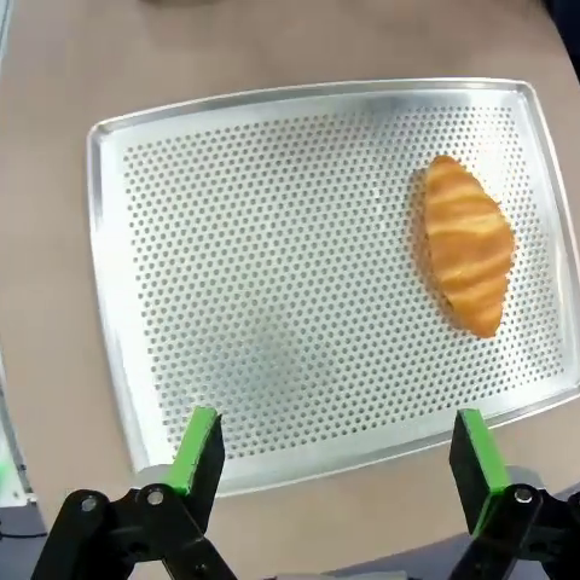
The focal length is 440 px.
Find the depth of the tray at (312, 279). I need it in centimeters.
33.1cm

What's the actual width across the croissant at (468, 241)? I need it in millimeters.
65mm

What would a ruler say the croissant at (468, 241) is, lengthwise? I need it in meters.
0.137m

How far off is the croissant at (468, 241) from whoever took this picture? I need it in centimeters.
30.5cm

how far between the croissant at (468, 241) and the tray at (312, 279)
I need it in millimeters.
120mm

